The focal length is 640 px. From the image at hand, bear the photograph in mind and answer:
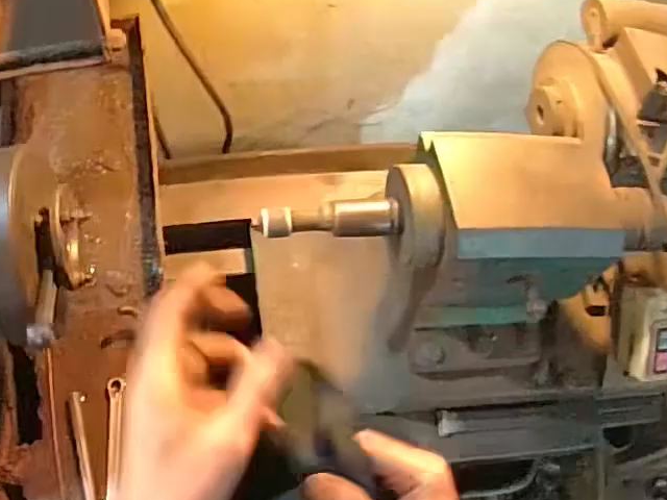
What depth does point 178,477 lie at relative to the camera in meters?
0.271

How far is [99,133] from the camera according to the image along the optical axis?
27.35 inches

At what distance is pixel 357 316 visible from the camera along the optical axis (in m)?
0.683

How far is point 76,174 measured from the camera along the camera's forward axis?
0.667 m

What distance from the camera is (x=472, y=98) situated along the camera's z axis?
4.267ft

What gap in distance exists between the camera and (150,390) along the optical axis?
28.9 cm

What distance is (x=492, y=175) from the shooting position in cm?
46.0

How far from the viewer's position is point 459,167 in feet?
1.510

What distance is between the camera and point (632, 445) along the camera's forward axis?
4.205ft
